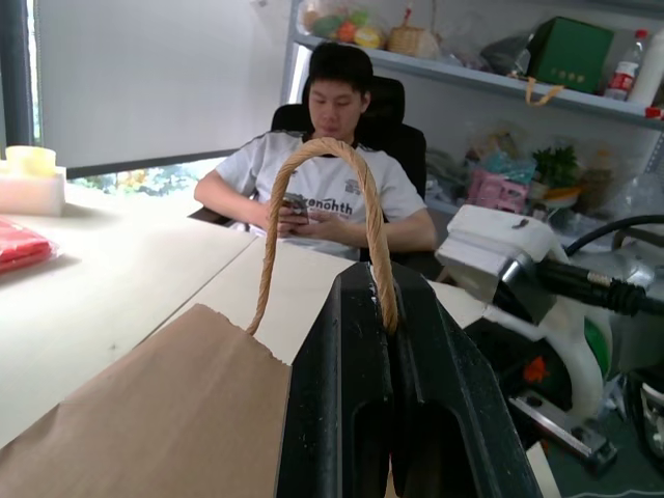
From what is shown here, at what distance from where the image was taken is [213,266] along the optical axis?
592 millimetres

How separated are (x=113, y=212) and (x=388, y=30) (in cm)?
107.6

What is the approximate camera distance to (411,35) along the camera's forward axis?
1.295 metres

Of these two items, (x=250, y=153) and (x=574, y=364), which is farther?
(x=250, y=153)

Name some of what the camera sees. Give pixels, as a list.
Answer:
- green box (565, 51)
- cord handle (331, 147)
- black office chair (398, 125)

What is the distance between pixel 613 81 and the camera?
122.8 centimetres

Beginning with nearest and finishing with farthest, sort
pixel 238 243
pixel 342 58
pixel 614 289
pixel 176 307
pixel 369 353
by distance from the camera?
pixel 369 353, pixel 614 289, pixel 176 307, pixel 238 243, pixel 342 58

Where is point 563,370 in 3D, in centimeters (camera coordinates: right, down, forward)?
(10.2, 5.3, 17.9)

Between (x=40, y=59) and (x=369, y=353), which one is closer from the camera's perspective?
(x=369, y=353)

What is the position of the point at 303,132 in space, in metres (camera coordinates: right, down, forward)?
(-0.082, -0.326, 1.124)

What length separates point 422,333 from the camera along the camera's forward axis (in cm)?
6.6

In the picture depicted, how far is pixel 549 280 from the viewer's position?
0.156m

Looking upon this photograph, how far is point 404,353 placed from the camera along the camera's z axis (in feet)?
0.207

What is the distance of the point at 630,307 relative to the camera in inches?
5.60

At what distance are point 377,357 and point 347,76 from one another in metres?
0.999

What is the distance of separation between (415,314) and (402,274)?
13 mm

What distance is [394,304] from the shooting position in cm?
7.1

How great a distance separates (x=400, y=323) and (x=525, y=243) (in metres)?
0.105
